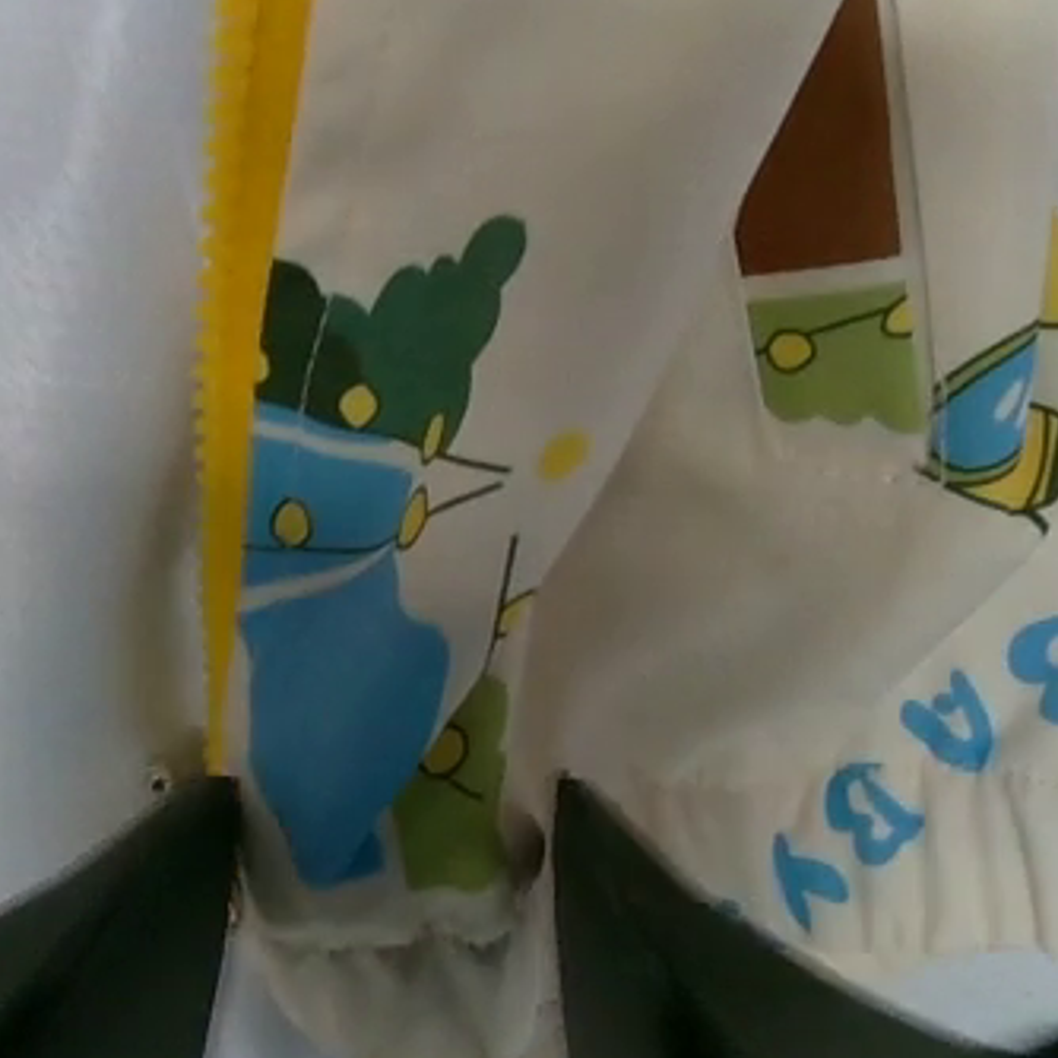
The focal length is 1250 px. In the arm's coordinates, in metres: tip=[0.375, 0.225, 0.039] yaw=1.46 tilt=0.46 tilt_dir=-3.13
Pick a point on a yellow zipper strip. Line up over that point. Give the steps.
Yellow zipper strip: at (242, 118)
Where the gripper would land: (391, 806)
Error right in the image ≈ -0.011 m
Error up in the image ≈ 0.076 m
Image right, in the arm's axes = (cos(yaw), sin(yaw)) = (cos(1.46), sin(1.46)) = (0.111, 0.994)
Image up, in the arm's axes = (-sin(yaw), cos(yaw)) = (-0.994, 0.111)
Move = error right × image right + error up × image up = -0.011 × (0.111, 0.994) + 0.076 × (-0.994, 0.111) = (-0.077, -0.002) m
Goal = tip + move = (0.375, 0.225) + (-0.077, -0.002) = (0.298, 0.223) m
Distance to move = √((-0.077)² + (-0.002)²) = 0.077 m
Already lined up (within 0.02 m)? 0.077 ≥ 0.02, so no
